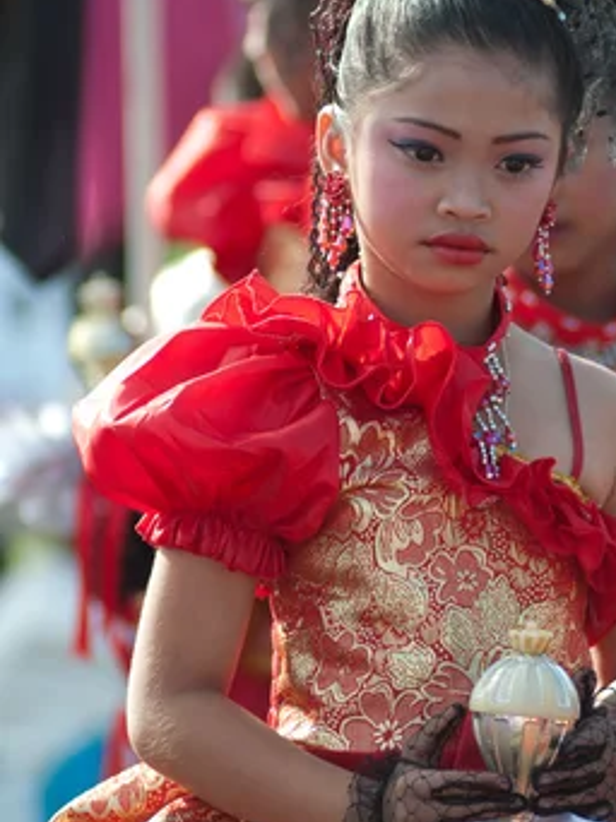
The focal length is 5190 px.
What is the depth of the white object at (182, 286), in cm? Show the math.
Opposite edges: (149, 317), (224, 285)
Physical size ≈ 15.7 cm
Apparent size = √((224 − 149)² + (317 − 285)²) = 82 px
Depth = focal length × physical size / apparent size = 5190 × 15.7 / 82 = 993.7 cm
